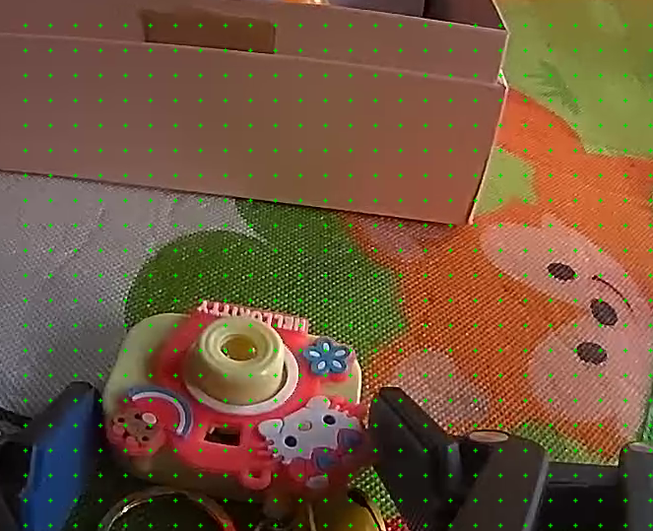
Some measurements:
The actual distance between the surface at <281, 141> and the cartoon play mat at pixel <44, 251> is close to 78 mm.
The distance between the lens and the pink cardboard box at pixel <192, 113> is 214 mm.
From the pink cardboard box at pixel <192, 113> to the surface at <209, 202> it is 32 mm.
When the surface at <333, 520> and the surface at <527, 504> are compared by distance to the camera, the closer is the surface at <527, 504>.
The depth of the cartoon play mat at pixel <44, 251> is 205 mm.
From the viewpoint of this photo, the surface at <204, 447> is 128 mm away.
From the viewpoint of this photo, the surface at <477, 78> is 204 mm away.
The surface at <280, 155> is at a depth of 222 mm.
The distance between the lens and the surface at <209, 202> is 233 mm.
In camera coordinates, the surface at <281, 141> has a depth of 219 mm.
